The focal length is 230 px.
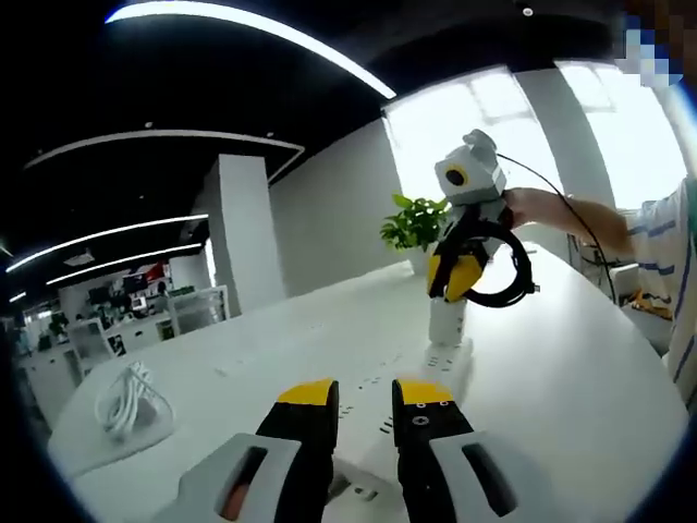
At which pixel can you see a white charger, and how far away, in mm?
(445, 318), 232 mm

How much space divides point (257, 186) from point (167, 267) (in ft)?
10.61

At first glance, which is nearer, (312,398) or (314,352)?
(312,398)

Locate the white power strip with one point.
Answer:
(138,430)

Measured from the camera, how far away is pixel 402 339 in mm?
351

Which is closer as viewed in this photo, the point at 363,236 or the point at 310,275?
the point at 363,236

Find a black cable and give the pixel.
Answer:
(512, 267)

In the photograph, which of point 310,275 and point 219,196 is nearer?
point 219,196

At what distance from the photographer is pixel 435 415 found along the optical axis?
7.4cm

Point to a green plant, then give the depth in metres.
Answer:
(416, 223), 0.935 metres

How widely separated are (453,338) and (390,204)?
2.46m

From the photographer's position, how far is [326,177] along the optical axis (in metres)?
2.94

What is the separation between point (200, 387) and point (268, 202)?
3290 millimetres

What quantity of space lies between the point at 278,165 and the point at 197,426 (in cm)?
375.2

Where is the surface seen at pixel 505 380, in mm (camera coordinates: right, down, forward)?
(144, 105, 176)

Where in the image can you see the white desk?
[566, 372]

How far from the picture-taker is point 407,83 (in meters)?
1.88

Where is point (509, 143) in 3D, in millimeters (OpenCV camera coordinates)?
(1451, -1272, 1618)

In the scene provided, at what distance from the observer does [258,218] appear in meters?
2.97

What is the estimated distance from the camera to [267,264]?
304.2cm

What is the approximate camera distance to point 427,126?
2.07m

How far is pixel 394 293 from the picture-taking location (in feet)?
2.32
